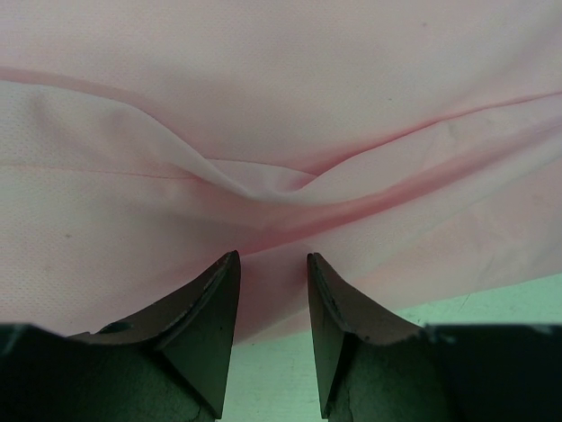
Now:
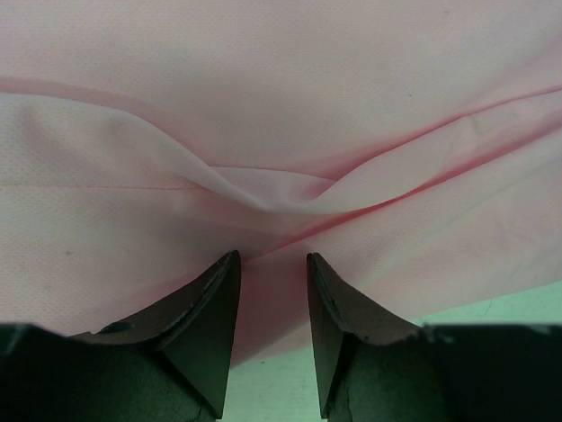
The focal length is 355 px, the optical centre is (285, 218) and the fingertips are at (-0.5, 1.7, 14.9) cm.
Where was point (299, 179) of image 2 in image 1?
[285, 173]
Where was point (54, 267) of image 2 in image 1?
[54, 249]
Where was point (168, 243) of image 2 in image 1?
[162, 228]
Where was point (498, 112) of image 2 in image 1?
[474, 118]
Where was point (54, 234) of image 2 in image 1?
[55, 217]
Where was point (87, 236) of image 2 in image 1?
[86, 220]
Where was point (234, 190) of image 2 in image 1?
[224, 179]
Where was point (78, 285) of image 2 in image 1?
[76, 266]
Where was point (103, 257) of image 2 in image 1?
[101, 241]
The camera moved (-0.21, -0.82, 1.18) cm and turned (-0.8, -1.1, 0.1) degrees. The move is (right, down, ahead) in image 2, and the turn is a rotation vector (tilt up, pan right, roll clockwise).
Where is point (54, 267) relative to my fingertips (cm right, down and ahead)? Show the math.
In image 1: (54, 249)
Lens distortion: small
Without the rotation = (54, 249) rotated by (0.8, 1.1, -0.1) degrees = (64, 244)
Shift in y = 244 - 267 = -23 px
Pixels from centre = 244 - 218 = 26 px
Depth = (focal length · move down - pixels from centre · move ahead) / shift = (355 · (-0.82) - 26 · 1.18) / (-23) = (-291.1 - 30.68) / (-23) = -321.78 / (-23) = 14.0 cm
Right of the camera ≈ -9.3 cm
Down from the camera ≈ 2.0 cm
From the fingertips = (right, down, depth) - fingertips = (-9.3, 2.0, 14.0) - (-0.5, 1.7, 14.9) = (-8.8, 0.3, -0.9) cm
Would the fingertips close on that exact spot? no
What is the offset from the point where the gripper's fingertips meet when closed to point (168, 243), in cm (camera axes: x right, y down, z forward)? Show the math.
In image 1: (162, 228)
Lens distortion: small
Without the rotation = (162, 228) rotated by (0.8, 1.1, -0.1) degrees = (170, 223)
Shift in y = 223 - 243 = -20 px
Pixels from centre = 223 - 218 = 5 px
Depth = (focal length · move down - pixels from centre · move ahead) / shift = (355 · (-0.82) - 5 · 1.18) / (-20) = (-291.1 - 5.9) / (-20) = -297 / (-20) = 14.8 cm
Right of the camera = (x - centre x) · depth / focal length = (168 - 285) · 14.8 / 355 = -4.9 cm
Down from the camera = (y - centre y) · depth / focal length = (243 - 218) · 14.8 / 355 = 1.0 cm
From the fingertips = (right, down, depth) - fingertips = (-4.9, 1.0, 14.8) - (-0.5, 1.7, 14.9) = (-4.4, -0.7, -0.1) cm
Would the fingertips close on that exact spot? maybe
